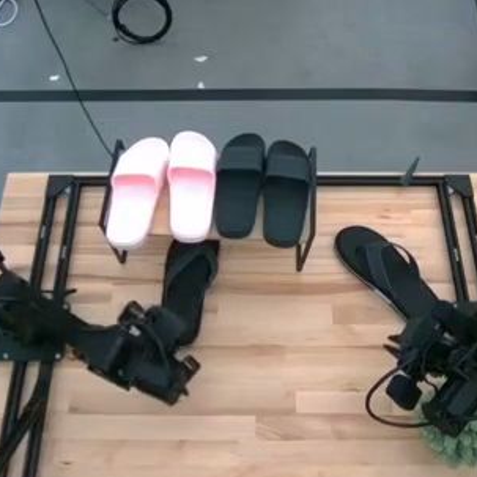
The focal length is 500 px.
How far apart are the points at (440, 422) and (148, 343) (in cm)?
48.5
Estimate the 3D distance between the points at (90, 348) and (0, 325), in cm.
24.2
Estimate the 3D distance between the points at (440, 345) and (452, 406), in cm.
11.8
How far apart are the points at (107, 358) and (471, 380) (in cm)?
52.8
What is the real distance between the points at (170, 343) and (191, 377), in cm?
7.2
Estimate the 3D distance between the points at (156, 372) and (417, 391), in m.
0.418
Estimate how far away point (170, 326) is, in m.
0.875
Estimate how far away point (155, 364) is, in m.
0.814
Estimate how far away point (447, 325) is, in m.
0.828
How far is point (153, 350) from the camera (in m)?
0.870
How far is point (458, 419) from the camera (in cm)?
67.3
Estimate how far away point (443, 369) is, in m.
0.760
